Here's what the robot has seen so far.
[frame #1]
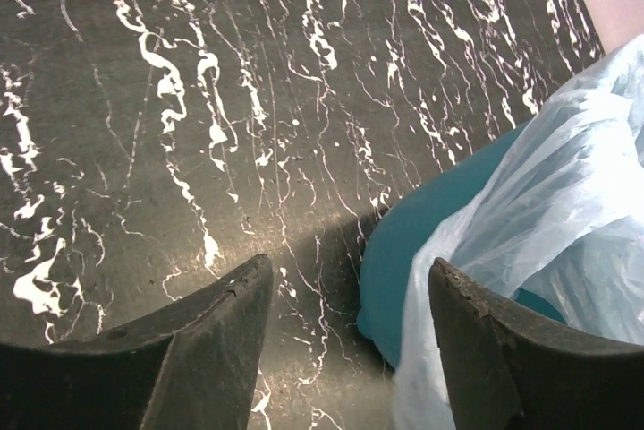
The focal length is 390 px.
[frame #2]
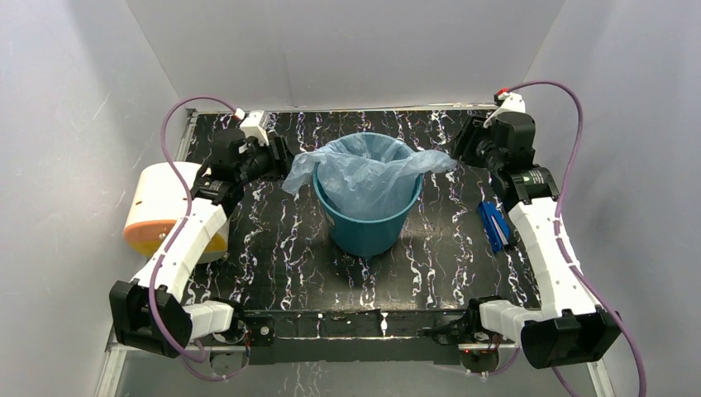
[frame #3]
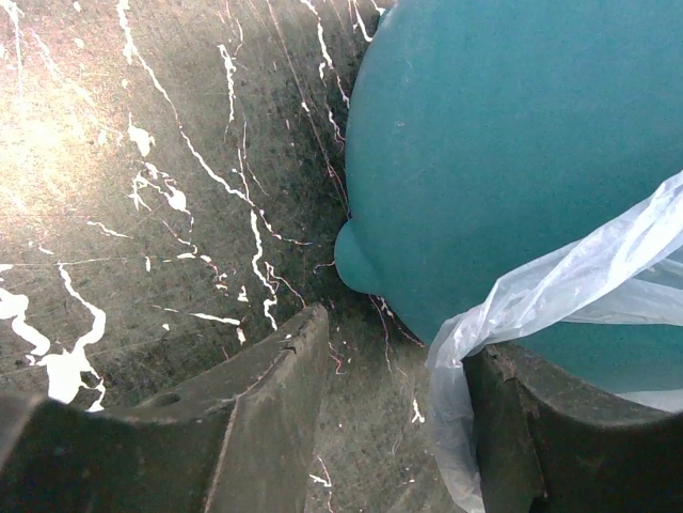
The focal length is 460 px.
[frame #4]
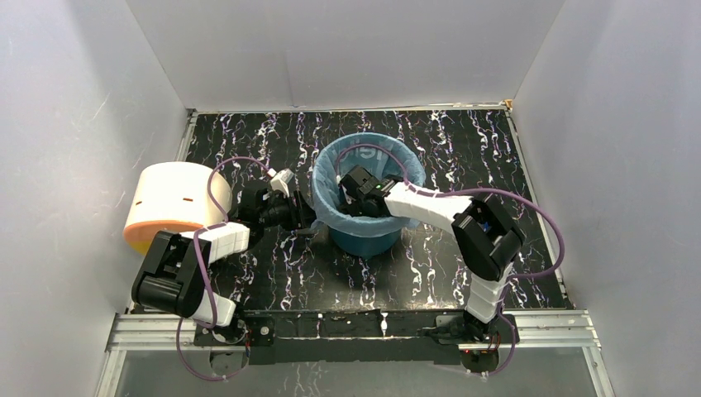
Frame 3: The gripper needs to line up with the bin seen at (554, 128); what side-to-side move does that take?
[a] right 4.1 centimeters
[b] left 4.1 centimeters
[a]
